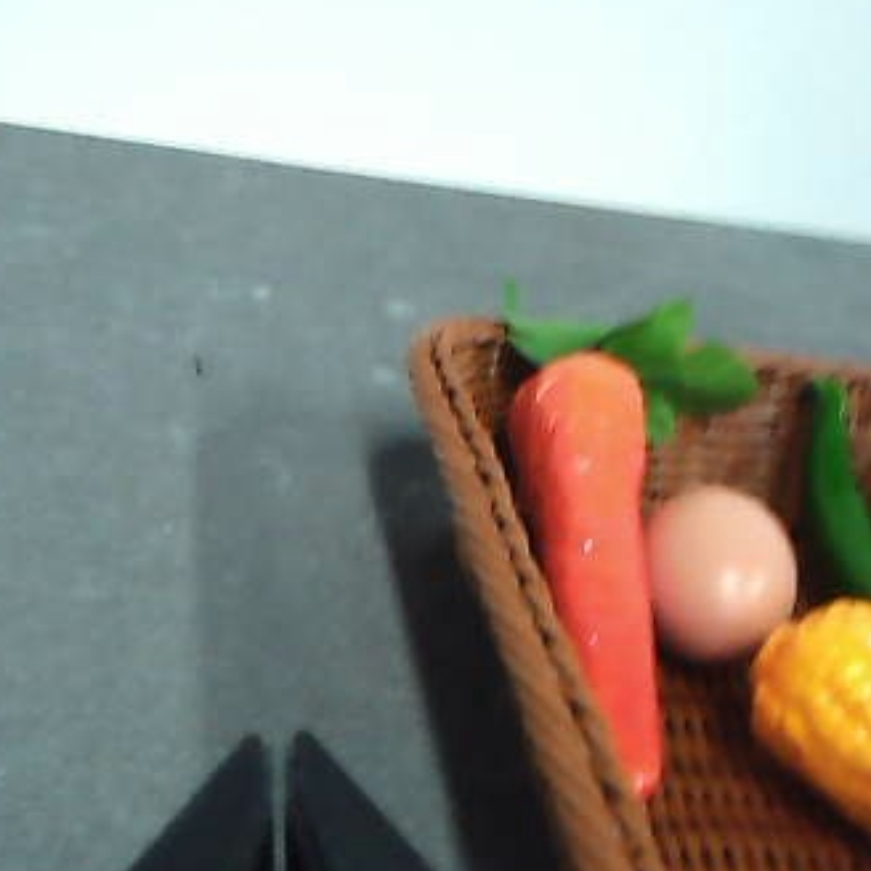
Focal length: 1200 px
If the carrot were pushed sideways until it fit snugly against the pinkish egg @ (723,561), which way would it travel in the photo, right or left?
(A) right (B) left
(A)
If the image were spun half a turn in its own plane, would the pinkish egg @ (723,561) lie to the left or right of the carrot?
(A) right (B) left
(B)
